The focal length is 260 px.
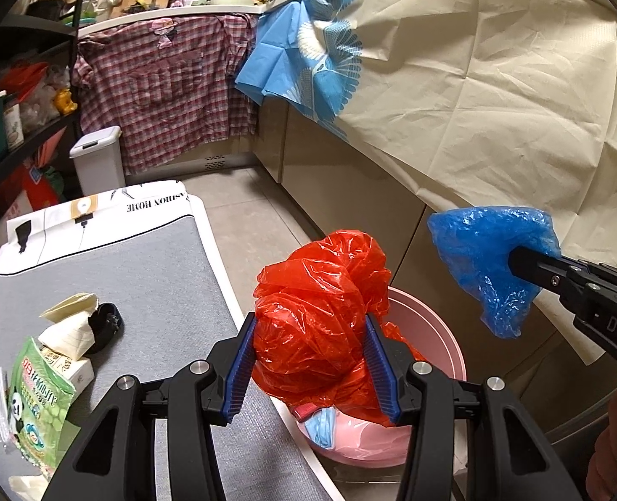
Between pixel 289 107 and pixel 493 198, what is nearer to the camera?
pixel 493 198

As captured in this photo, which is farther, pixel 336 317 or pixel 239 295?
pixel 239 295

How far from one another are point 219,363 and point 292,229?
2.740 feet

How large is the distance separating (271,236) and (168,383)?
806 mm

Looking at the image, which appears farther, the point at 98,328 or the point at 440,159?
the point at 440,159

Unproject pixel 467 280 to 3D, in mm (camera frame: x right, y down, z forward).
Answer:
(103, 19, 145)

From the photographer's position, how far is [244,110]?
3.250 feet

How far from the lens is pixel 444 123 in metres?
0.275

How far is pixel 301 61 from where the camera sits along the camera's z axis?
0.502 m

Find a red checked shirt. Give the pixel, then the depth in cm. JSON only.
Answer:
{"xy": [165, 92], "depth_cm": 78.8}

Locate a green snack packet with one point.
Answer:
(38,399)

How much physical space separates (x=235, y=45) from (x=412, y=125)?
0.883 metres

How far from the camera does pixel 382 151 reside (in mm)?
375

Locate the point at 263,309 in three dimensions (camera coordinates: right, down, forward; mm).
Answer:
(-18, 24, 104)

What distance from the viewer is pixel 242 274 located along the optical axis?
722 millimetres

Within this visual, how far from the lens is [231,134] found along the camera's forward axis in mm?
1060

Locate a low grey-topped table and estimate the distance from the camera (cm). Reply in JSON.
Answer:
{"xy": [152, 273], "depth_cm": 27.1}

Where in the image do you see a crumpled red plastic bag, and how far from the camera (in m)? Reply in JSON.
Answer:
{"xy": [316, 311], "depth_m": 0.099}

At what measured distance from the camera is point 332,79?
1.424 ft

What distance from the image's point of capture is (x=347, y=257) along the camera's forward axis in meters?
0.109

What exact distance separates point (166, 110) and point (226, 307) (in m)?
1.005

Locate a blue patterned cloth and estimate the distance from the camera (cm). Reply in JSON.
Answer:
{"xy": [304, 64], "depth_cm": 49.4}

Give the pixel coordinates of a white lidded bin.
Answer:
(98, 156)
